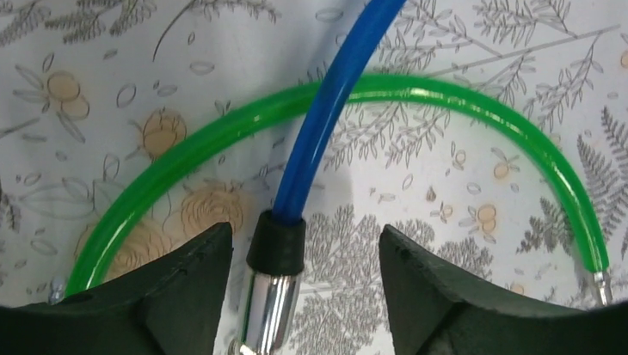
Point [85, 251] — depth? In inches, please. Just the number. 5.6
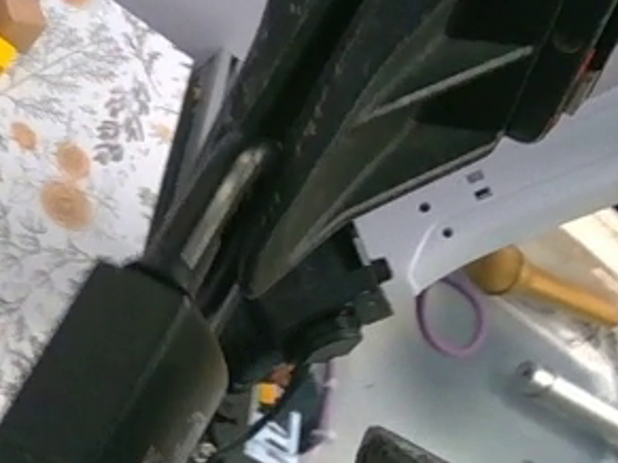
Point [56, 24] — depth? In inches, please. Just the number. 27.1
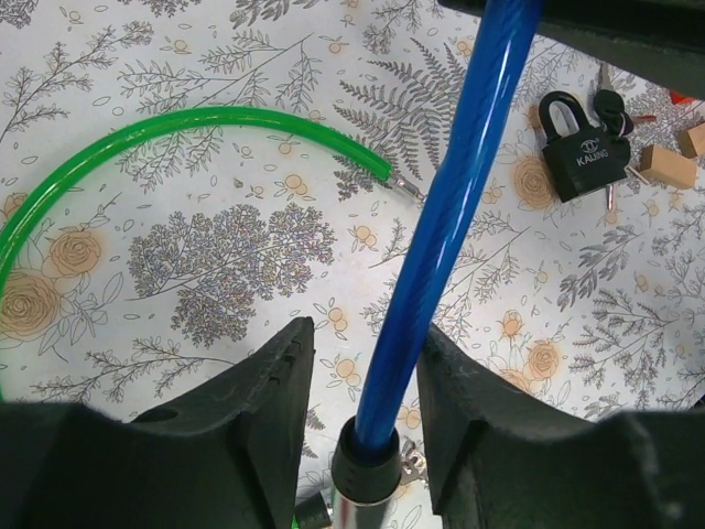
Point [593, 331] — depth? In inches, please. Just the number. 14.8
